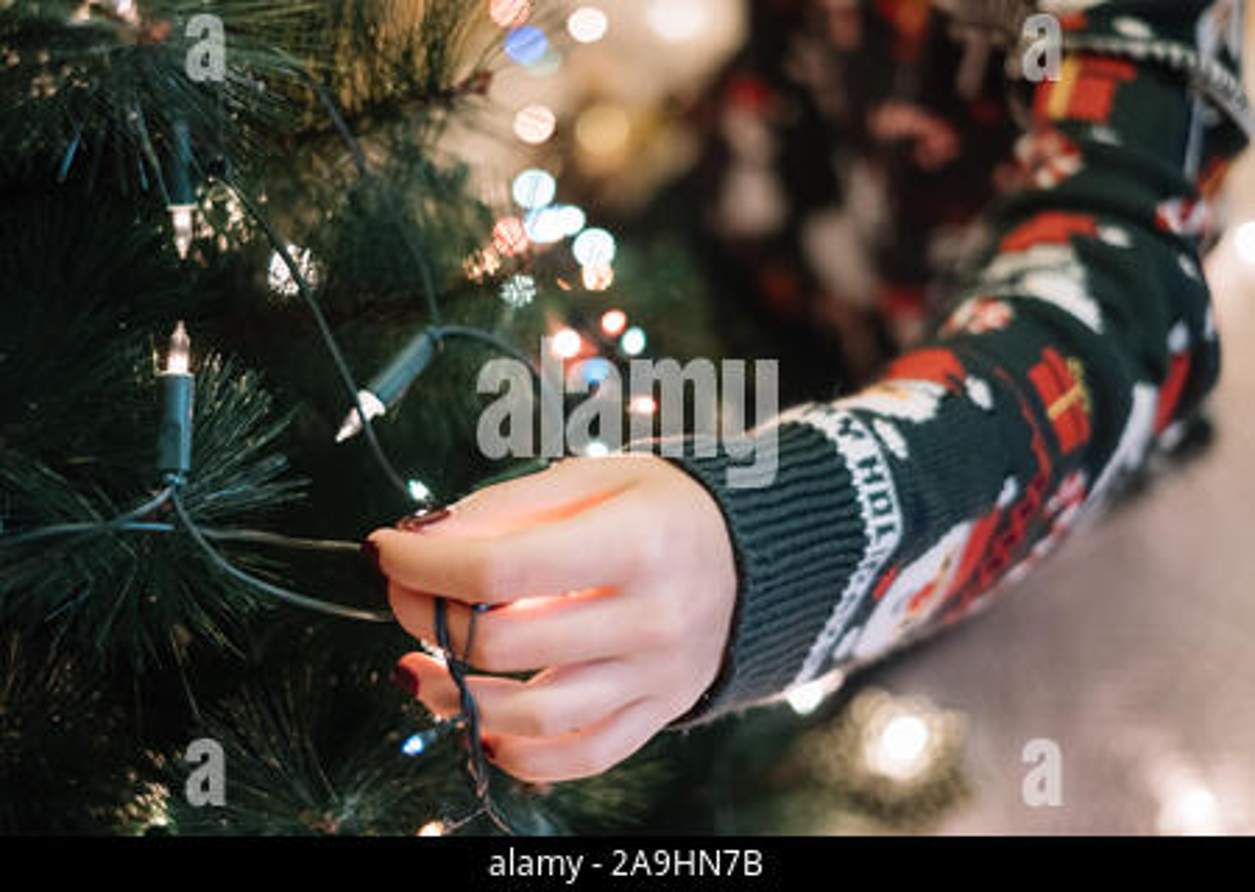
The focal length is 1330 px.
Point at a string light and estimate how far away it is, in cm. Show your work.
Pixel: (177, 408)
Edges: (174, 478), (179, 324)
Size in pixels = sqrt((179 - 174)^2 + (478 - 324)^2) = 154 px
Actual size: about 4.7 cm
Depth = focal length * actual size / size in pixels = 1330 * 4.7 / 154 = 40.6 cm
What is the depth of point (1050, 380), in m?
0.590
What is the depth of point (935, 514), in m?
0.513
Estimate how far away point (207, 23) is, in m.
0.397
